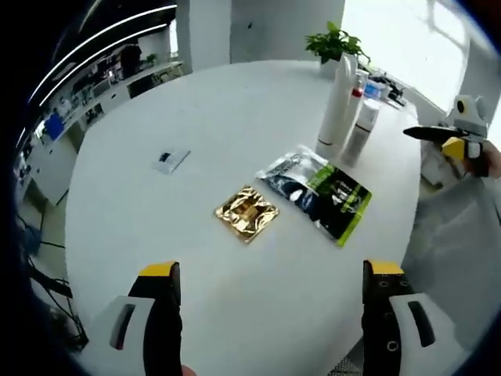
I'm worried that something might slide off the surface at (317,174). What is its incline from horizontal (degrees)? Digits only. 1
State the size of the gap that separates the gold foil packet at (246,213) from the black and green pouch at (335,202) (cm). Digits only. 2
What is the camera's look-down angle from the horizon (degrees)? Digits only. 52
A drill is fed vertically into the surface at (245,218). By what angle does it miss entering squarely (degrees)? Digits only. 0
